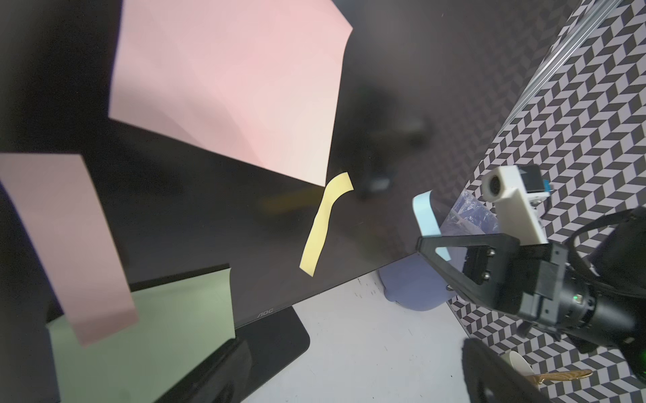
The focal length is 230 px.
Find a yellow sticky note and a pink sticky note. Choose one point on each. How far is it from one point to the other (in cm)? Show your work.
Yellow sticky note: at (339, 185), depth ≈ 17.7 cm
Pink sticky note: at (227, 72), depth ≈ 9.0 cm
Gap across the image ≈ 5.8 cm
Depth gap = 17.7 − 9.0 = 8.7 cm
Total distance = √(gap across the image² + depth gap²) = √(5.8² + 8.7²) = 10.5 cm
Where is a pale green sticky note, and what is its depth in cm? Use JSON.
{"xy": [124, 370], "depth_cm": 12.8}
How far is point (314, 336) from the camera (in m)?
0.416
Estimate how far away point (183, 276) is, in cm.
13.5
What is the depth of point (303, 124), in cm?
12.2
